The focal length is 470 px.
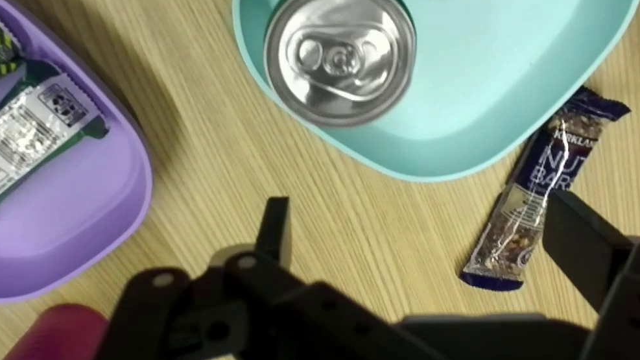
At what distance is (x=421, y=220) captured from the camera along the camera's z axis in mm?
334

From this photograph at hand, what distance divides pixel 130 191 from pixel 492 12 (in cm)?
24.7

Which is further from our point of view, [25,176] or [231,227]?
[231,227]

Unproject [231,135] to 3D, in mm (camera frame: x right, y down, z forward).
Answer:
(-56, -28, 297)

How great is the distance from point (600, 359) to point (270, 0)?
230 mm

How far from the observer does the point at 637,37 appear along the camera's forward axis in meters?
0.276

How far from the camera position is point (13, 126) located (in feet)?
0.842

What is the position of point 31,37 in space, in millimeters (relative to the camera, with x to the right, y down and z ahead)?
(-158, -78, 259)

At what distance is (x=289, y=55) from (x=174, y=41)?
129 mm

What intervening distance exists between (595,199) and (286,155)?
22.0cm

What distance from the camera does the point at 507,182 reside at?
0.321 m

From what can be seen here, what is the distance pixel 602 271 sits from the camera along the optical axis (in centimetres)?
12.5

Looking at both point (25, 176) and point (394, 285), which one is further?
point (394, 285)

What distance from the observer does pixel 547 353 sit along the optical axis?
8.5cm

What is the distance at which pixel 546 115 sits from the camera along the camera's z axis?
0.264 metres

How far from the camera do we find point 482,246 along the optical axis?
33.6 centimetres

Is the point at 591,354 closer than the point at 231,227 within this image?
Yes

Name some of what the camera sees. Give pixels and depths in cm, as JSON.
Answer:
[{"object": "nut bar", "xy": [522, 216], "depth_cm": 31.3}, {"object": "teal plate", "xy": [493, 146], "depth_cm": 28.1}]
